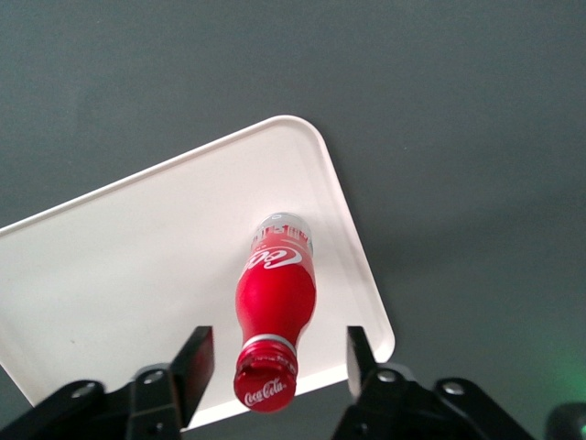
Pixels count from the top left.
The straight-line distance between the gripper tips and the tray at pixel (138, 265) is 22.8 centimeters.
Measured at the fingertips, my distance to the bottle is 3.1 centimeters.
